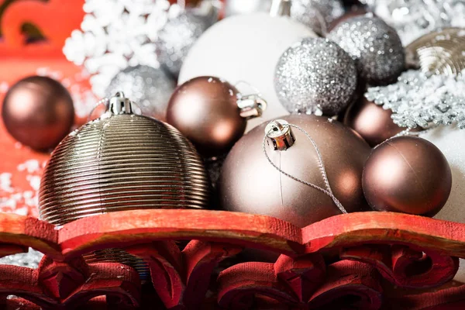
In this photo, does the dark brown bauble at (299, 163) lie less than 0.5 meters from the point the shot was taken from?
Yep
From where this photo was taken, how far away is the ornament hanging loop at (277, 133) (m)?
I'd say 0.328 meters.
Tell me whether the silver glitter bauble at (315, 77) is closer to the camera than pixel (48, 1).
Yep
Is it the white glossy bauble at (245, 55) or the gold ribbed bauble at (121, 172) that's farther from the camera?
The white glossy bauble, it's more distant.
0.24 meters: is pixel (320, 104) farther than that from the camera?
Yep
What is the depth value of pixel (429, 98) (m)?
About 0.359 meters from the camera.
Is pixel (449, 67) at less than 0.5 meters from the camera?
Yep
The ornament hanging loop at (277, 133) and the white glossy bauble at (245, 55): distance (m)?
Roughly 0.071 meters in a straight line.
